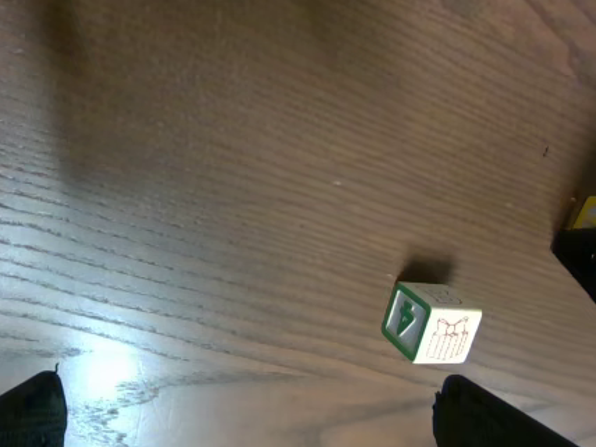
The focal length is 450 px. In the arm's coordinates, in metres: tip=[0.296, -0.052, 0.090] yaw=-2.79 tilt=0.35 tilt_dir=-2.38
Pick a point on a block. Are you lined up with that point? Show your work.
Block: pixel (432, 319)
Where the gripper would land: (170, 244)
Error right in the picture ~ 0.110 m
Error up in the picture ~ -0.036 m
Picture right, in the arm's axes = (cos(yaw), sin(yaw)) = (cos(-2.79), sin(-2.79)) = (-0.939, -0.344)
Picture up, in the arm's axes = (-sin(yaw), cos(yaw)) = (0.344, -0.939)
Move = error right * picture right + error up * picture up = 0.110 * (-0.939, -0.344) + (-0.036) * (0.344, -0.939) = (-0.116, -0.004) m
New position = tip + move = (0.296, -0.052) + (-0.116, -0.004) = (0.180, -0.056) m
Length of the move = sqrt((-0.116)**2 + (-0.004)**2) = 0.116 m
Lined up (within 0.02 m)? 0.116 >= 0.02, so no
